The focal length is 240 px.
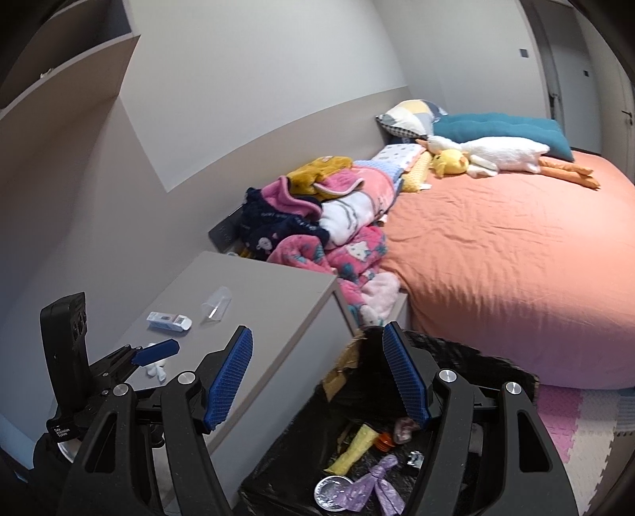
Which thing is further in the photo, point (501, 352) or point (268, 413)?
point (501, 352)

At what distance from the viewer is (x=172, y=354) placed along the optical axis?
0.226 meters

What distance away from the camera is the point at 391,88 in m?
1.594

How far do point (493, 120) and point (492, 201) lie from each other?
914 millimetres

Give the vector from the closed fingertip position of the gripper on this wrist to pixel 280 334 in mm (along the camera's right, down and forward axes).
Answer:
(-55, 60, 211)

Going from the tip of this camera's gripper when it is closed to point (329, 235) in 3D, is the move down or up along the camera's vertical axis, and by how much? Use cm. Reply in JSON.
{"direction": "up", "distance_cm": 12.2}

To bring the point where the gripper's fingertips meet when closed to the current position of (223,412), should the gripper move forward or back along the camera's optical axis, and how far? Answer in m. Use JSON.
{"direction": "back", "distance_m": 0.058}

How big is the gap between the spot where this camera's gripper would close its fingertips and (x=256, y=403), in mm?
233

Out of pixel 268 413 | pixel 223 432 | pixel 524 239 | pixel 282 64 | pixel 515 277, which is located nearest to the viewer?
pixel 223 432

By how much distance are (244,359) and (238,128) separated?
2.732 feet

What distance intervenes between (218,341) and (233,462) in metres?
0.203

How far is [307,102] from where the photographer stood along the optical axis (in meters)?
0.929

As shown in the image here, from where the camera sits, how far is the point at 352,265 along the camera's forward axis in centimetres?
68.2

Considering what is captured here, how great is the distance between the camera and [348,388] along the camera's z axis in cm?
40.4

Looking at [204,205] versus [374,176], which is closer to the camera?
[204,205]

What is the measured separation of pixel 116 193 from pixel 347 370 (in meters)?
0.690

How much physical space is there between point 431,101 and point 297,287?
8.588ft

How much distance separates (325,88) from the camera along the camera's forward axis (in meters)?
1.002

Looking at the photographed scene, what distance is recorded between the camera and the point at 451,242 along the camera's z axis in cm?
74.5

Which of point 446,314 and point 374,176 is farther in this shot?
point 374,176

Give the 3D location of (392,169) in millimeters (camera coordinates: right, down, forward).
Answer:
(364, -482, 1092)

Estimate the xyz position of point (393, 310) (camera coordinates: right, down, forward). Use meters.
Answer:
(0.218, 0.127, 0.680)

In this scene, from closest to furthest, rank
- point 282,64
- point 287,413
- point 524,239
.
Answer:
point 287,413
point 524,239
point 282,64

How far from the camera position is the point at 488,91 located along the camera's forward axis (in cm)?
145.8

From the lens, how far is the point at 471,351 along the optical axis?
29.0cm

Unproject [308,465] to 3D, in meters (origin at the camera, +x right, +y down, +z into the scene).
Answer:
(-0.017, 0.341, 0.318)

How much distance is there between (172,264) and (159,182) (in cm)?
24.1
